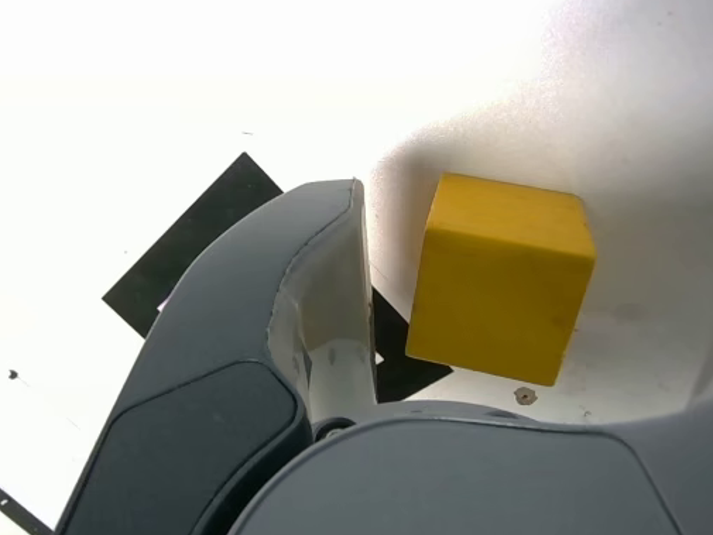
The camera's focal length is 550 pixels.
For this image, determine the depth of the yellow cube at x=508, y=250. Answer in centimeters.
13.0 cm
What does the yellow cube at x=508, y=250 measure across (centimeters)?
3.9 cm
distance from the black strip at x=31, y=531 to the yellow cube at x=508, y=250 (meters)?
0.343 m
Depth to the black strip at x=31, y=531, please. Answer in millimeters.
322 mm
